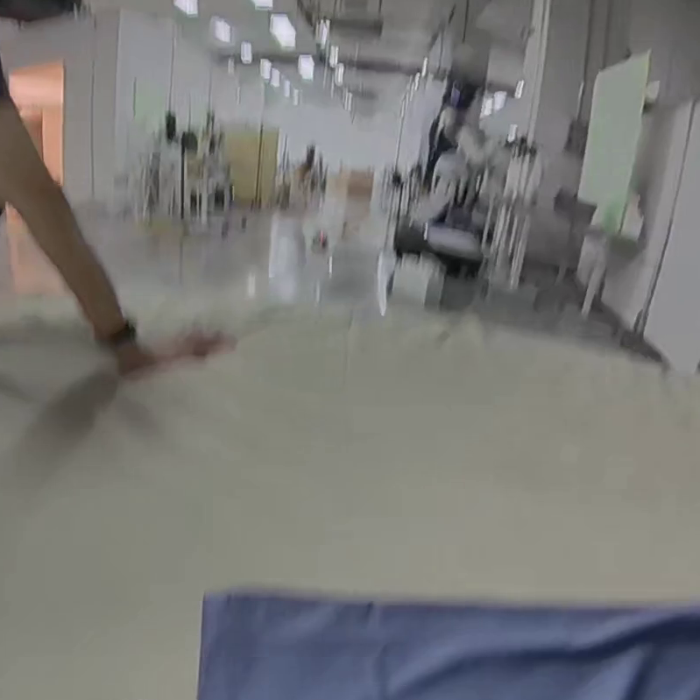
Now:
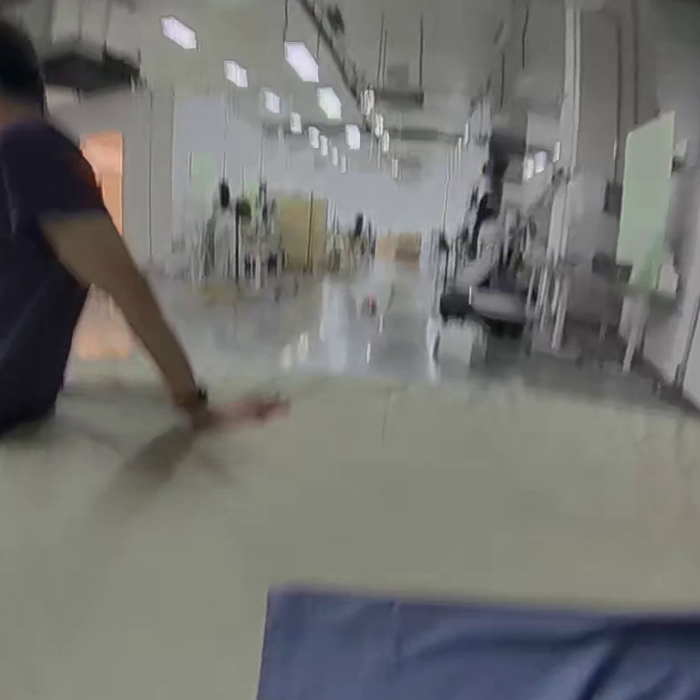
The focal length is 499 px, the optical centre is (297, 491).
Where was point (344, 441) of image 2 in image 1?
[298, 384]
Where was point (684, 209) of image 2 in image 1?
[653, 153]
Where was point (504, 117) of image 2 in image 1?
[465, 51]
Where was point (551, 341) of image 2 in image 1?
[508, 281]
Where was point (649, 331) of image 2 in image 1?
[609, 276]
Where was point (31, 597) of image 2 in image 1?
out of view
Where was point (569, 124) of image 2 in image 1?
[535, 60]
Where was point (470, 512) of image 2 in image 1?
[456, 472]
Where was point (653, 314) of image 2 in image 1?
[614, 259]
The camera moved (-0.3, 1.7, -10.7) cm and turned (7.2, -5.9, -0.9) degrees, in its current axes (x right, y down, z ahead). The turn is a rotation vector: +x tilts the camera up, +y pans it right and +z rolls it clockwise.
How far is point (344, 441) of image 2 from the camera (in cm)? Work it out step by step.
In image 1: (298, 384)
Lens distortion: small
With the camera's turn undone = (298, 384) rotated by (-7.2, 5.9, 0.9) degrees = (350, 448)
Disparity in y = 448 − 441 = 7 px, too small to triangulate
Depth ≈ 67.2 cm
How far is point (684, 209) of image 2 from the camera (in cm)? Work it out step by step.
In image 1: (653, 153)
Lens distortion: too large to triangulate
Depth ≈ 265.6 cm
